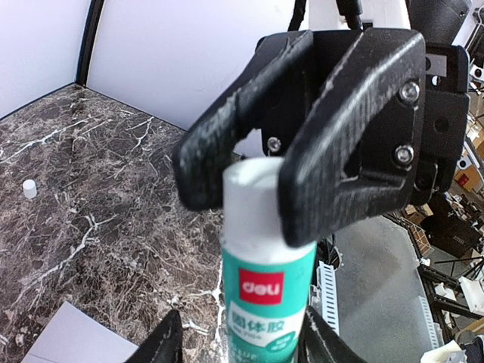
Splitting the image down the middle, would the right piece hold less or more of the white cap seen at [29, 185] than the left piece? less
Which side of the white cap seen at [29, 185] do I put my fingers on to slide it farther from the gripper, right or left, in the camera view? right
